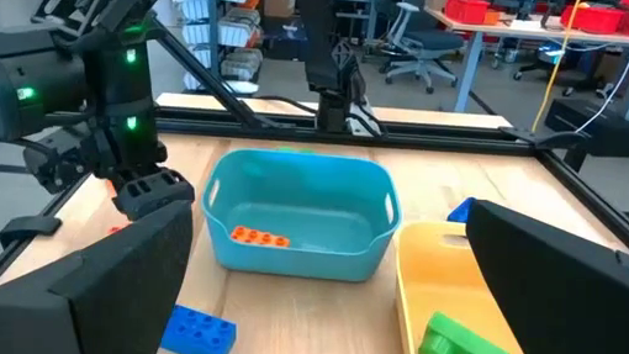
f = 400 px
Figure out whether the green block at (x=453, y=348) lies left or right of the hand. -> Right.
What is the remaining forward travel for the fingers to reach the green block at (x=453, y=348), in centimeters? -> ~14.6cm.
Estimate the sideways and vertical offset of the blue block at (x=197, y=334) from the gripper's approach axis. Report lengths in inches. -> 3.5in left, 8.0in down.
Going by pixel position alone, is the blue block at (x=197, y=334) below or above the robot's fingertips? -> Below.
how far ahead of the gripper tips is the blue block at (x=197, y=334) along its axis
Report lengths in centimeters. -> ~15.4cm.
